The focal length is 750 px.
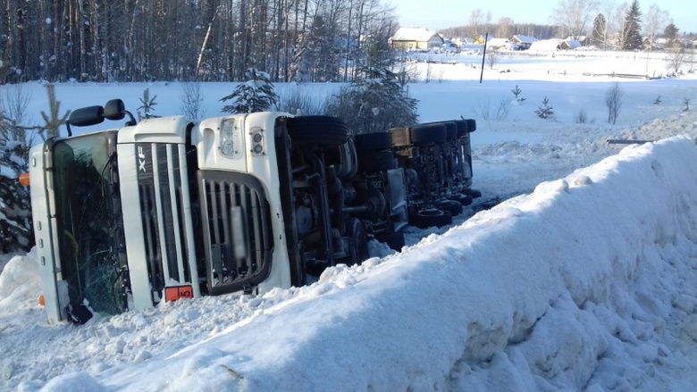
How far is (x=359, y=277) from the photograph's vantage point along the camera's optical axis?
414 cm

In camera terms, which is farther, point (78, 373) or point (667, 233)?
point (667, 233)

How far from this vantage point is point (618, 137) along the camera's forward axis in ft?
79.5

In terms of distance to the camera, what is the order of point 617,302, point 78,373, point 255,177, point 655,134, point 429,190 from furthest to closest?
point 655,134 → point 429,190 → point 255,177 → point 617,302 → point 78,373

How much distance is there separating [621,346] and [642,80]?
62.3 m

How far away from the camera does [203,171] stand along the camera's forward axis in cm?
596

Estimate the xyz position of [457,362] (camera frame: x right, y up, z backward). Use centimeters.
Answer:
(49, -75, -336)

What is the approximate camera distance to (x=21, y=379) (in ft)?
15.8

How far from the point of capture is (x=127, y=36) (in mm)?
37906

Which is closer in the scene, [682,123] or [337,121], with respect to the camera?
[337,121]

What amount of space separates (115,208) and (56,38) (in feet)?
108

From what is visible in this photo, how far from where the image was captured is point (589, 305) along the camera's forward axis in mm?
4582

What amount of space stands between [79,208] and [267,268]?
174cm

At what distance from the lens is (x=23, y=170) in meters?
11.7

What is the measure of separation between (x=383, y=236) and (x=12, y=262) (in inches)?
171

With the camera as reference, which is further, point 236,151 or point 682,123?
point 682,123

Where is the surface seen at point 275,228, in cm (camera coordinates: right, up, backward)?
(-58, -25, -595)

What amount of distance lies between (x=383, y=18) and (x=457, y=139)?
43730 millimetres

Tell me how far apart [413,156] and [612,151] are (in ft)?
35.5

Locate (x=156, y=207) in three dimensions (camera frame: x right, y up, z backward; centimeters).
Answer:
(-151, -9, -594)

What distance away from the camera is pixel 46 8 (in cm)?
3525

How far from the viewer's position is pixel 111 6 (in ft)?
125

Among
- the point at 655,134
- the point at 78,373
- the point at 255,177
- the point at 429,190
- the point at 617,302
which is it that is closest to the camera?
the point at 78,373
